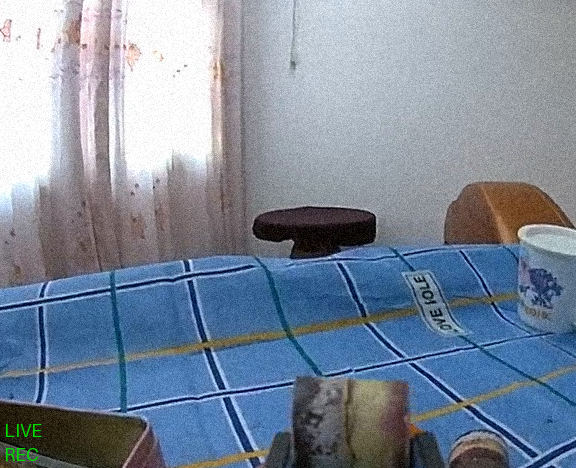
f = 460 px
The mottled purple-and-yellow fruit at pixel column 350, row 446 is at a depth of 9.6 cm.
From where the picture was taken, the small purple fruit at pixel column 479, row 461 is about 18.9 cm away.
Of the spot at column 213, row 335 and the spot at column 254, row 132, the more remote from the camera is the spot at column 254, row 132.
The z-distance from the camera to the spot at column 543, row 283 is 40.1 cm.
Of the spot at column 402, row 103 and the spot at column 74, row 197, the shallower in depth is the spot at column 74, row 197.
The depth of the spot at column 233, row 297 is 42.8 cm.
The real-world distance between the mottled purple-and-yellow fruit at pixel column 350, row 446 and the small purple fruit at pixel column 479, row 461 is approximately 13.7 cm.
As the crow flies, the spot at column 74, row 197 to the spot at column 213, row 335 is 113.2 cm.
